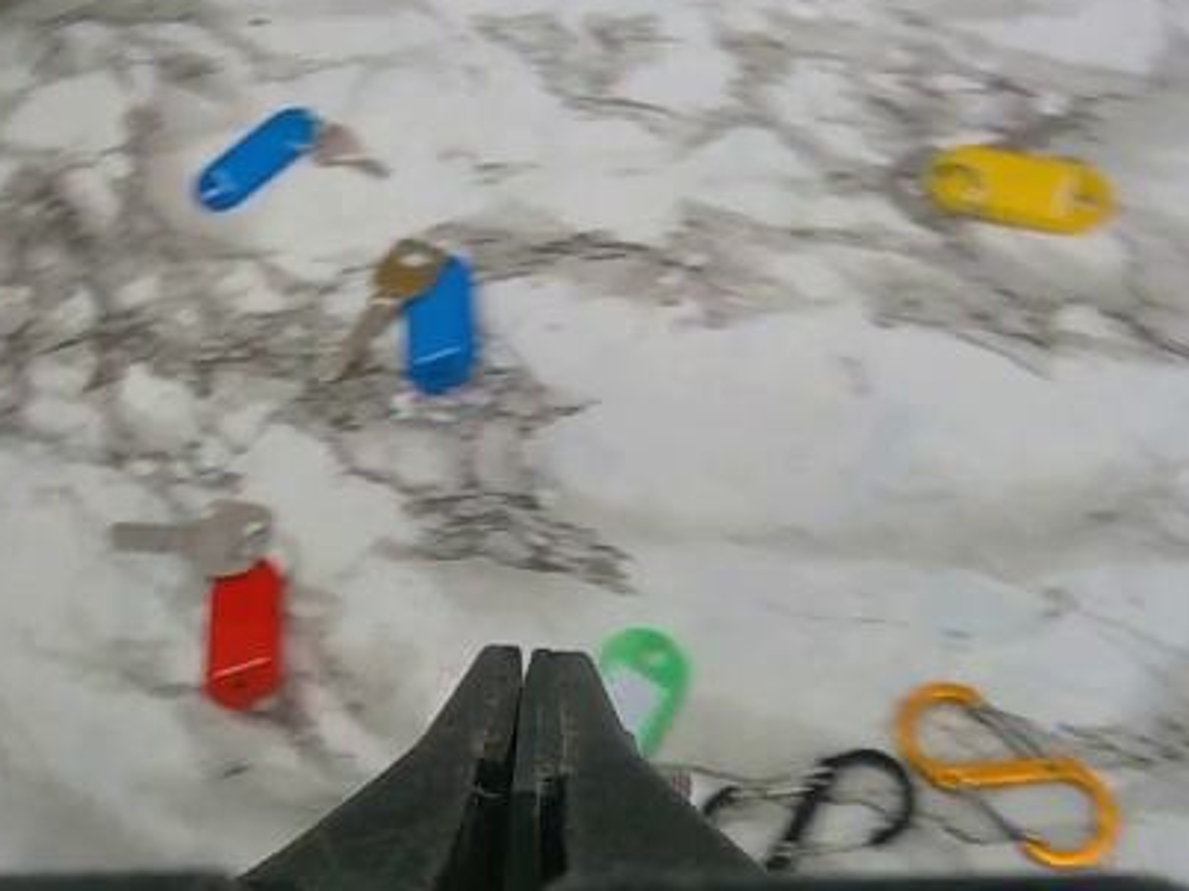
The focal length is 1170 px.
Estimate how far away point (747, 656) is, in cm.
28.5
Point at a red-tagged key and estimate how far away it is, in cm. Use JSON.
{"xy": [246, 603], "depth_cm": 31.7}
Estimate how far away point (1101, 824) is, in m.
0.25
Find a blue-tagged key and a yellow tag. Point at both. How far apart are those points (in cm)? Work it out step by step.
Blue-tagged key: pixel (278, 140), depth ~ 39.5 cm
Yellow tag: pixel (1045, 196), depth ~ 31.5 cm
Difference across the image ~ 23.4 cm
Depth difference = 39.5 - 31.5 = 8.0 cm
Distance = sqrt(difference across the image**2 + depth difference**2) = sqrt(23.4**2 + 8.0**2) = 24.7 cm
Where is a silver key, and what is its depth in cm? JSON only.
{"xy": [228, 538], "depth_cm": 33.3}
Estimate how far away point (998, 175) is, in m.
0.32
